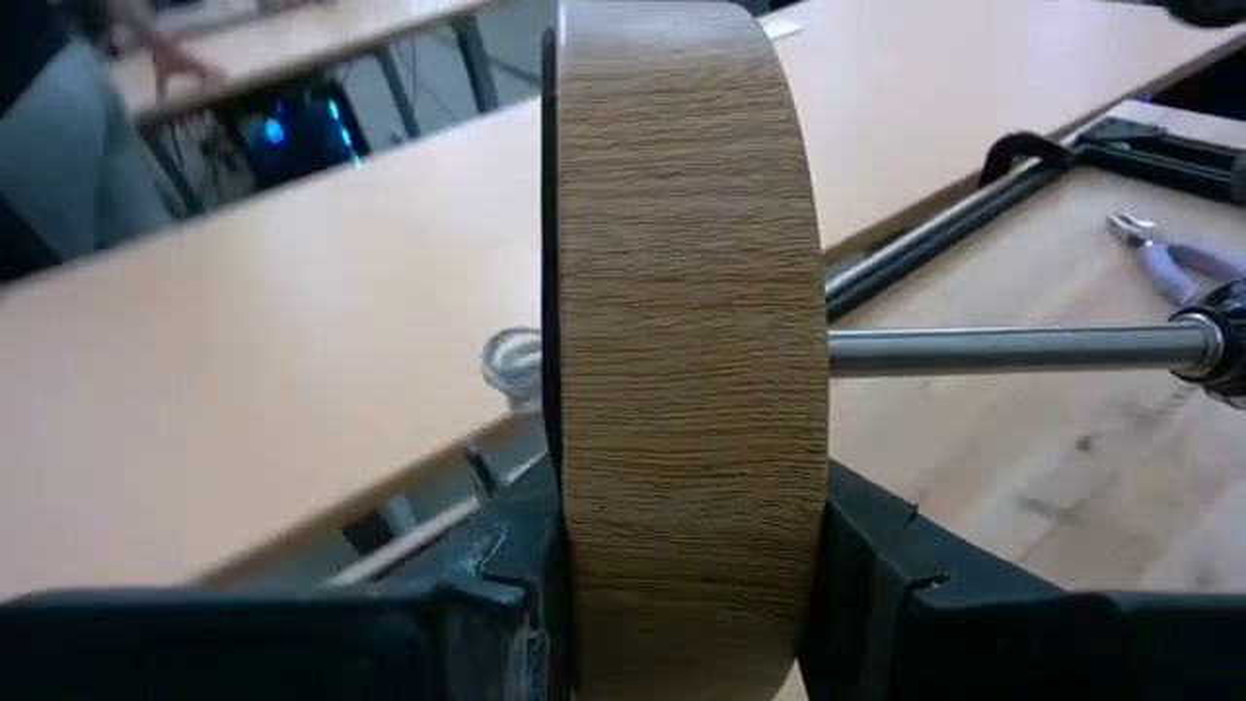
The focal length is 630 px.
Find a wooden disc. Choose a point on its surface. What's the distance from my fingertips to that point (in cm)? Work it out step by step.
Where the fingertips would meet: pixel (685, 466), depth ≈ 11.0 cm
Wooden disc: pixel (682, 314), depth ≈ 8.2 cm
Ahead = object depth − fingertip depth = 8.2 − 11.0 = -2.8 cm
Right of the fingertips ≈ -0.3 cm
Down from the fingertips ≈ -2.4 cm
Total distance = √(ahead² + right² + down²) = √((-2.8)² + (-0.3)² + (-2.4)²) = 3.7 cm
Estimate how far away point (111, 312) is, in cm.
82.3
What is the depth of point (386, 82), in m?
3.044
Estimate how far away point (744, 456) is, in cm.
8.1
